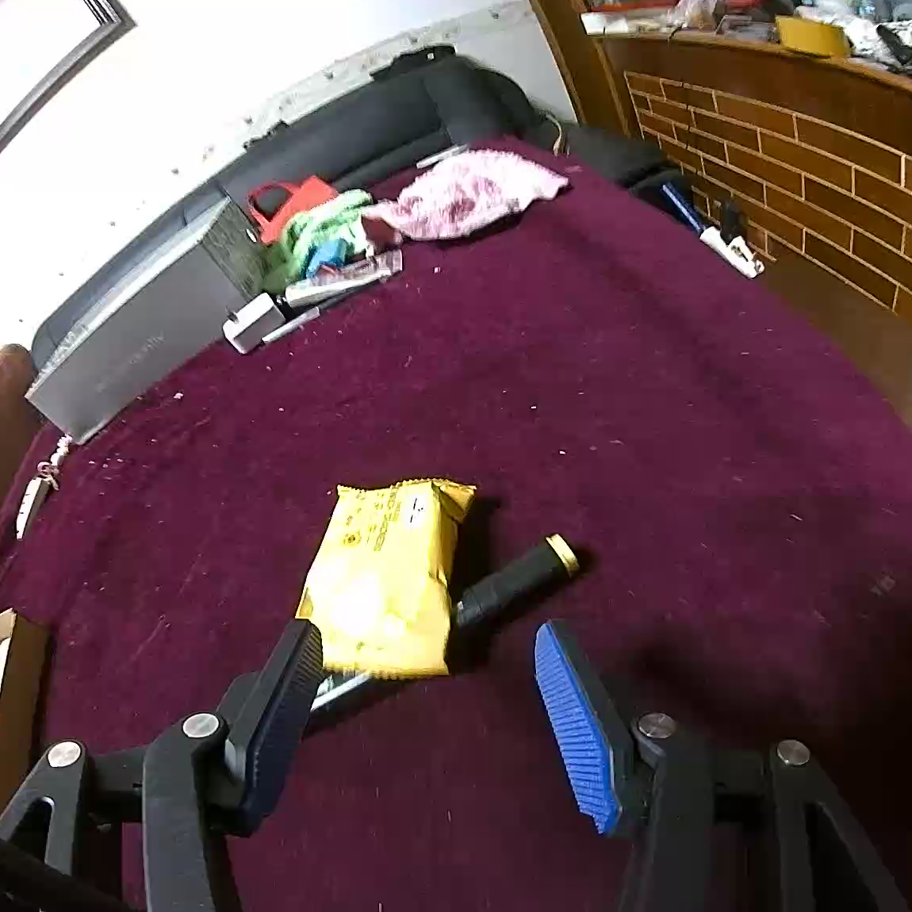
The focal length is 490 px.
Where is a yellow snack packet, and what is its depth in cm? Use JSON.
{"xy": [377, 602], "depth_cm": 17.1}
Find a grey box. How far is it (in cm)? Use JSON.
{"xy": [170, 304], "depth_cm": 39.5}
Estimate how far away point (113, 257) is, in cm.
124.4
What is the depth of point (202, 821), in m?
0.05
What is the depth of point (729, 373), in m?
0.19
